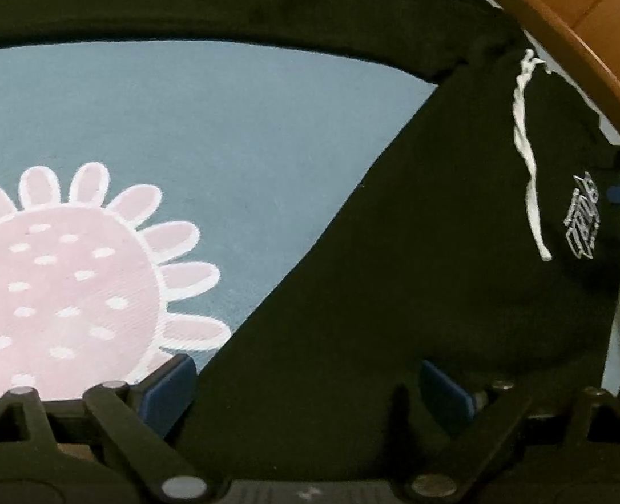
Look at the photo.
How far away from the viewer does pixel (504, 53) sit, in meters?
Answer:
approx. 0.461 m
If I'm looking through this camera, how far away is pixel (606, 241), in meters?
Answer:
approx. 0.354 m
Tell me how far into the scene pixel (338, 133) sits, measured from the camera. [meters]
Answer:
approx. 0.250 m
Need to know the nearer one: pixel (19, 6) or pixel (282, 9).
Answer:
pixel (19, 6)
